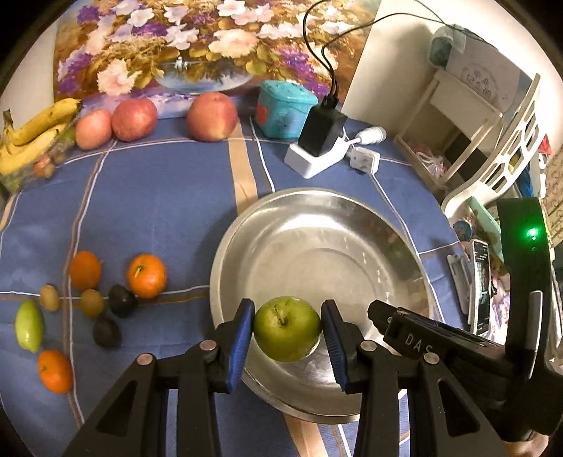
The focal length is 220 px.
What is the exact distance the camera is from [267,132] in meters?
0.310

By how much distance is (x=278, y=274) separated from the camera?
204mm

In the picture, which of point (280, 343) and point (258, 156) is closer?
point (280, 343)

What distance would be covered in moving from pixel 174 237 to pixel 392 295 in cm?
24.7

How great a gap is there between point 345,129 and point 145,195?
0.420 m

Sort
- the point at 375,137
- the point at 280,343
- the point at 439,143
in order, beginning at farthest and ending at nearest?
1. the point at 439,143
2. the point at 375,137
3. the point at 280,343

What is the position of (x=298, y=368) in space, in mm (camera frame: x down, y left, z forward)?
(104, -11, 163)

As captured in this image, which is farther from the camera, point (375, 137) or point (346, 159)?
point (375, 137)

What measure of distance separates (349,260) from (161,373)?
21.6cm

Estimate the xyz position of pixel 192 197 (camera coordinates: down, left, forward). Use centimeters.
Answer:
(-5.4, 10.1, 21.7)

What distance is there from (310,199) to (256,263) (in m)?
0.092

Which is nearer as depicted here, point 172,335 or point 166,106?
point 172,335

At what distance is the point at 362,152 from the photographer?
1.015ft

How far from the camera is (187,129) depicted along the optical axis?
0.282m

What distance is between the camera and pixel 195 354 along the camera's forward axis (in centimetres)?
6.9

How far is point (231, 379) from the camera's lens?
0.064 m

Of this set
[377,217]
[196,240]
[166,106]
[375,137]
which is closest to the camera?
[196,240]

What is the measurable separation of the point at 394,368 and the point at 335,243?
18.9 cm

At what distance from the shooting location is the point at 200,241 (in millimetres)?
195

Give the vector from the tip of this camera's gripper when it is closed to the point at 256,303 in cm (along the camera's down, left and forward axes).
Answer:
(1.5, 2.4, 5.2)

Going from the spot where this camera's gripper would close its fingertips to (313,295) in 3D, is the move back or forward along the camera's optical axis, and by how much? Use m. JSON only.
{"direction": "forward", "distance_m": 0.074}

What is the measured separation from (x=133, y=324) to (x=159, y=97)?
34.8cm

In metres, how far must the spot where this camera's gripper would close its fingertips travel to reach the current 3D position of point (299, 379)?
0.083

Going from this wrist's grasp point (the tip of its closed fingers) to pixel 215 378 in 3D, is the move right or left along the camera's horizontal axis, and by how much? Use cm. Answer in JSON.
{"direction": "left", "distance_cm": 2.4}

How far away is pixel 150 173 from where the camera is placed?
0.717 feet

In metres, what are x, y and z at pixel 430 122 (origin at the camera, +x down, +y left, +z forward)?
(-0.401, -0.470, 0.490)

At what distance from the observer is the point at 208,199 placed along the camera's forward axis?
0.220 meters
